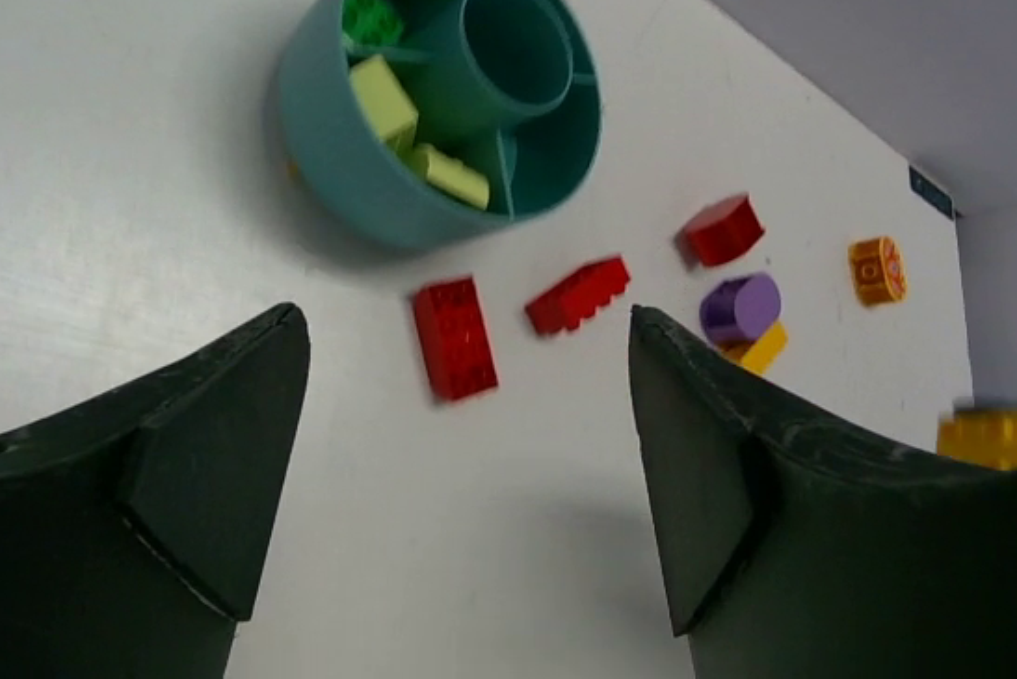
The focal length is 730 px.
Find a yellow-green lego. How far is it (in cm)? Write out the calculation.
Location: (428, 162)
Edges: (410, 153), (488, 197)
Size in the image = sqrt((488 - 410)^2 + (197 - 153)^2) = 90 px
Real size: about 3.8 cm
Depth = focal length * real size / size in the image = 730 * 3.8 / 90 = 30.8 cm
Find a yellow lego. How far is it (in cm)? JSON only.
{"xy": [999, 438], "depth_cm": 25.9}
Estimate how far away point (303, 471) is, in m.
0.342
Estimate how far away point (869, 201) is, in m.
0.749
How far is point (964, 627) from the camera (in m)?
0.049
